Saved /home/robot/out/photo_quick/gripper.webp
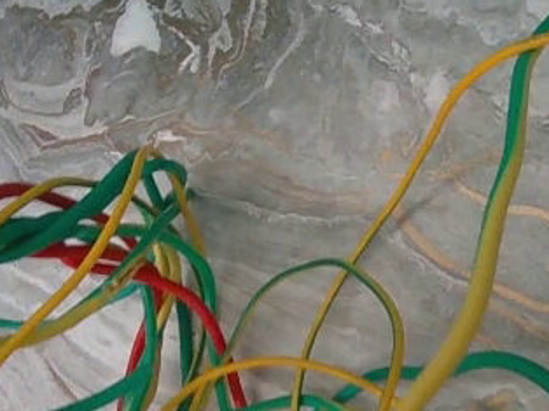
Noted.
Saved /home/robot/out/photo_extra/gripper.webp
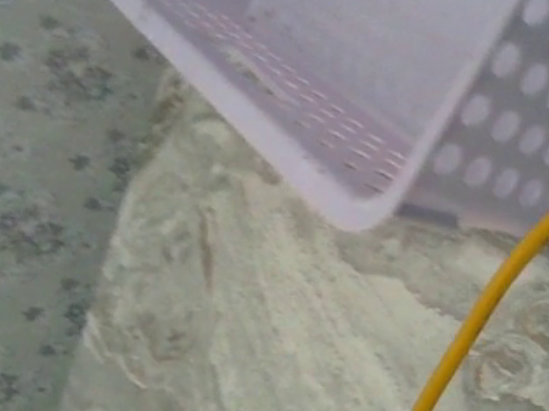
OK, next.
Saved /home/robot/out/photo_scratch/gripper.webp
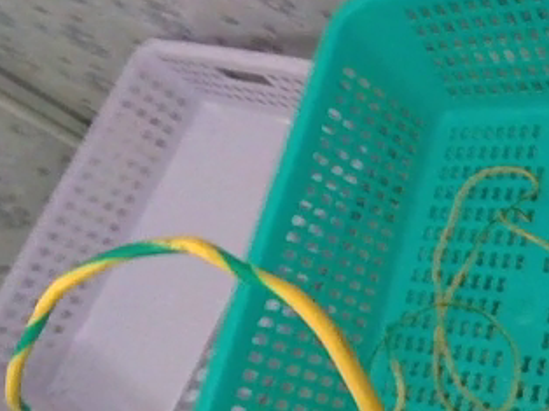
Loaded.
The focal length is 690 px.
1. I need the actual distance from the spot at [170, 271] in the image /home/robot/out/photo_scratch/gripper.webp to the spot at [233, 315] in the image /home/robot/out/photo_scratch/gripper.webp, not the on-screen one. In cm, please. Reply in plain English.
The direct distance between the spot at [170, 271] in the image /home/robot/out/photo_scratch/gripper.webp and the spot at [233, 315] in the image /home/robot/out/photo_scratch/gripper.webp works out to 22.7 cm.
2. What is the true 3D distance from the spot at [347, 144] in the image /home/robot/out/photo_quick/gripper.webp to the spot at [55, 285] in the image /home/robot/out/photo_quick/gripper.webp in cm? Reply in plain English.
Straight-line distance, the spot at [347, 144] in the image /home/robot/out/photo_quick/gripper.webp to the spot at [55, 285] in the image /home/robot/out/photo_quick/gripper.webp: 11.6 cm.
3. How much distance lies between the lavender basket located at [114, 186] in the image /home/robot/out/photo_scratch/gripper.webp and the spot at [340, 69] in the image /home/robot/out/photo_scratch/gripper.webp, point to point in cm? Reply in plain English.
The segment joining the lavender basket located at [114, 186] in the image /home/robot/out/photo_scratch/gripper.webp and the spot at [340, 69] in the image /home/robot/out/photo_scratch/gripper.webp has a length of 28.7 cm.
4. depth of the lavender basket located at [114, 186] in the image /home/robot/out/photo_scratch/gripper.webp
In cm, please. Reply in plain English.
The distance from the camera to the lavender basket located at [114, 186] in the image /home/robot/out/photo_scratch/gripper.webp is 64.7 cm.
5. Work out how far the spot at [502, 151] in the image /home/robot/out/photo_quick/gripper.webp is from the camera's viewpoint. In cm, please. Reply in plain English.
The spot at [502, 151] in the image /home/robot/out/photo_quick/gripper.webp sits 13.8 cm from the camera.
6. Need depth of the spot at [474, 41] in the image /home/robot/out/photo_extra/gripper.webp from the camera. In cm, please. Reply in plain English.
The distance from the camera to the spot at [474, 41] in the image /home/robot/out/photo_extra/gripper.webp is 26.1 cm.
